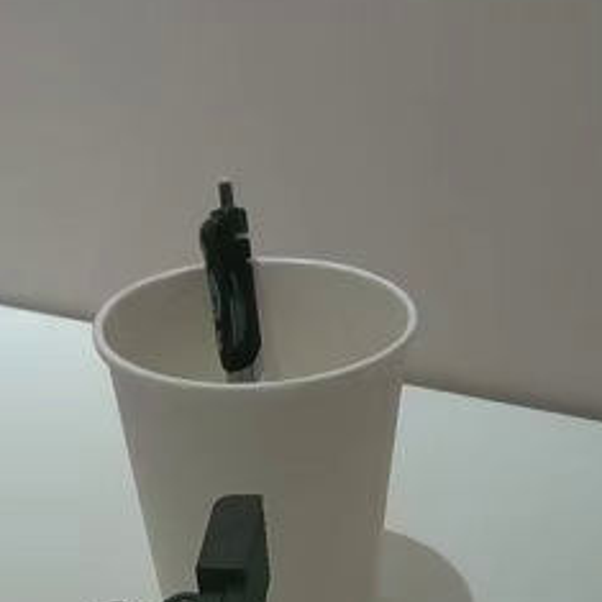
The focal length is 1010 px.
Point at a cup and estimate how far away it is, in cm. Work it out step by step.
Position in the image: (301, 436)
Opposite edges: (142, 507), (394, 440)
Apparent size = sqrt((394 - 142)^2 + (507 - 440)^2) = 261 px
Real size ≈ 7.1 cm
Distance = focal length * real size / apparent size = 1010 * 7.1 / 261 = 27.5 cm
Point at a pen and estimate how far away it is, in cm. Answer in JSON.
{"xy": [229, 257], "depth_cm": 30.5}
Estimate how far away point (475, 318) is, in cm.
46.7
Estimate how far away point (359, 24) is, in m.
0.431
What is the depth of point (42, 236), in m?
0.540
